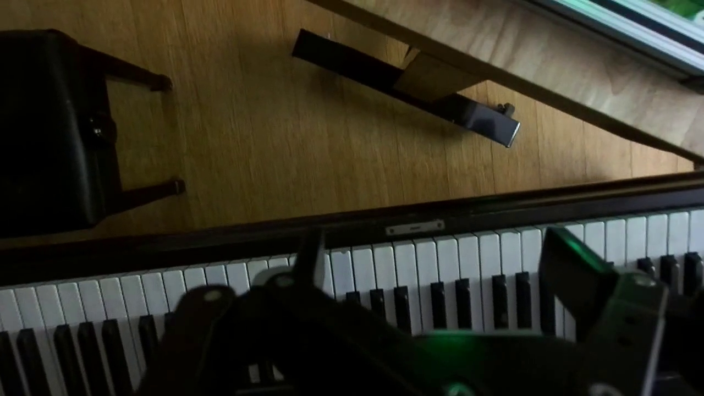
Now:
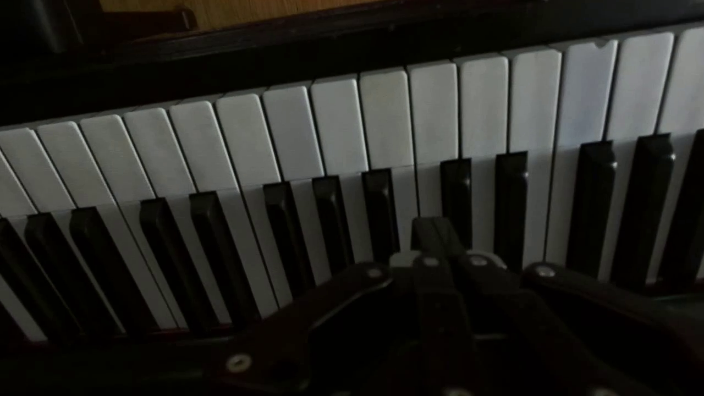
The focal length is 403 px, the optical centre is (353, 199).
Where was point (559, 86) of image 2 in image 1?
[331, 273]
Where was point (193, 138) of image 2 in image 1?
[173, 293]
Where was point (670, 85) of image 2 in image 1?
[376, 273]
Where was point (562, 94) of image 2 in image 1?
[333, 276]
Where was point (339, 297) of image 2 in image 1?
on the gripper
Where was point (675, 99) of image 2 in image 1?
[380, 279]
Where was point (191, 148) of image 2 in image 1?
[171, 297]
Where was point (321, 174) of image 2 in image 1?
hidden
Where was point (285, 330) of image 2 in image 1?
on the gripper
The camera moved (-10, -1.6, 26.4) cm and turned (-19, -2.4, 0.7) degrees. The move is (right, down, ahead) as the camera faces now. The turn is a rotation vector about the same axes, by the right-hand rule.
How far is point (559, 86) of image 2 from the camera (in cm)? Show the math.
Same point in image 1: (331, 273)
Lens distortion: small
Without the rotation = (331, 273) rotated by (19, 2.4, -0.7) degrees = (348, 138)
Parallax in x = 348 − 559 = -211 px
Pixels from centre = 348 − 353 = -5 px
Depth = (focal length × move right − pixels from centre × move ahead) / parallax = (403 × (-10) − (-5) × 26.4) / (-211) = (-4030 − (-132)) / (-211) = -3898 / (-211) = 18.5 cm
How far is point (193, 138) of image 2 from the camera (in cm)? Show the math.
Same point in image 1: (173, 293)
Lens distortion: small
Without the rotation = (173, 293) rotated by (19, 2.4, -0.7) degrees = (197, 159)
Parallax in y = 159 − 138 = 21 px
Pixels from centre = 159 − 199 = -40 px
Depth = (focal length × move down − pixels from centre × move ahead) / parallax = (403 × (-1.6) − (-40) × 26.4) / 21 = (-644.8 − (-1056)) / 21 = 411.2 / 21 = 19.6 cm
